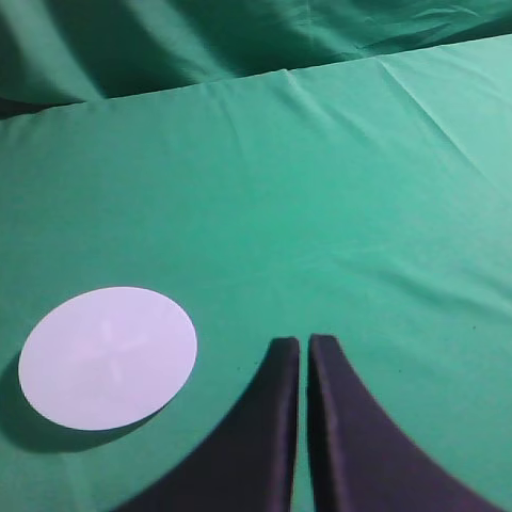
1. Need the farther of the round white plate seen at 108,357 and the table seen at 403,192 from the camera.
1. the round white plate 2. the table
2. the table
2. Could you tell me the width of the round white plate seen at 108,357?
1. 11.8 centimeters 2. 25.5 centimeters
1. 11.8 centimeters
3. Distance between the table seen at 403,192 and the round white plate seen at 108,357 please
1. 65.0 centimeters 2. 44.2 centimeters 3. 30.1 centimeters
3. 30.1 centimeters
